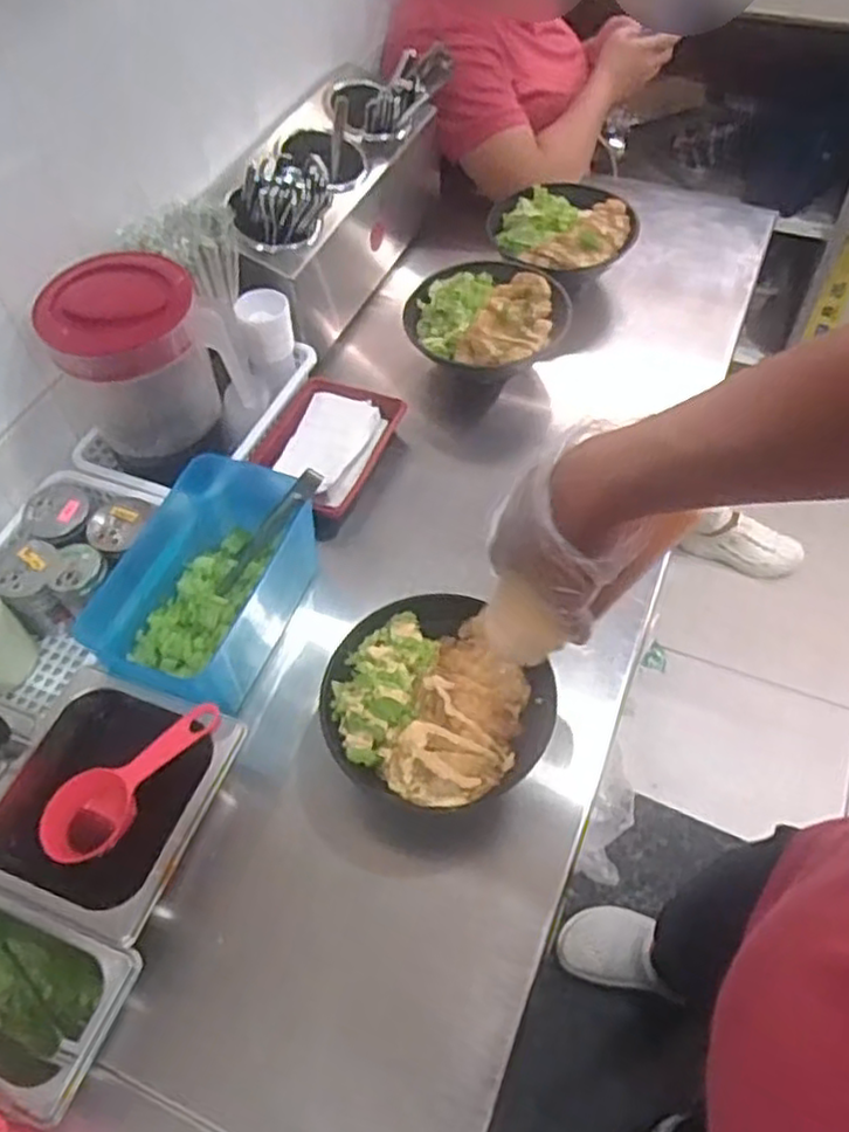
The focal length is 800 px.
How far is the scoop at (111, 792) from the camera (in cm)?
62.8
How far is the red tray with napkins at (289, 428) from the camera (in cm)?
86.2
